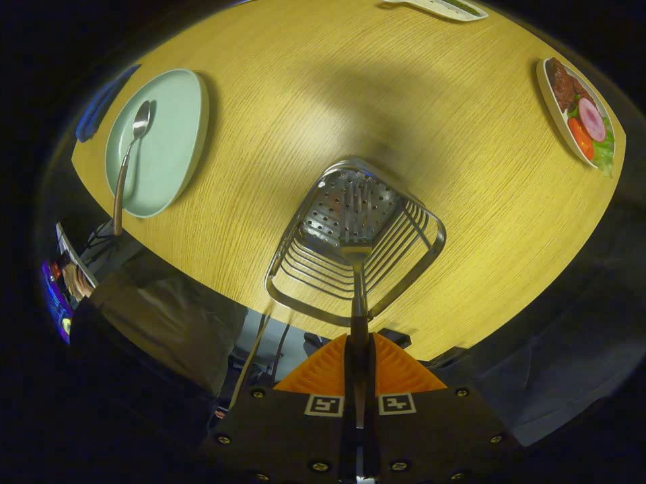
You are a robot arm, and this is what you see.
Work out how far the surface at <398, 87> is from the surface at <186, 343>. In mm, please.
The distance is about 452 mm.
what depth is the surface at <407, 101> at
In mm, please.
Estimated at 143 mm.
From where the camera is, is the surface at <186, 343> the more distant one compared to the surface at <398, 87>?
yes
Which is more close to camera, the surface at <271, 230> or the surface at <344, 357>?
The surface at <344, 357> sits closer.
How far away from the viewer does the surface at <379, 117> sit, in mm?
Looks like 156 mm.
What is the Euclidean distance between the surface at <379, 117> and the surface at <390, 386>, in mm?
It comes to 212 mm.
What distance is the surface at <390, 386> from the camera at, in mm?
Looks like 72 mm.
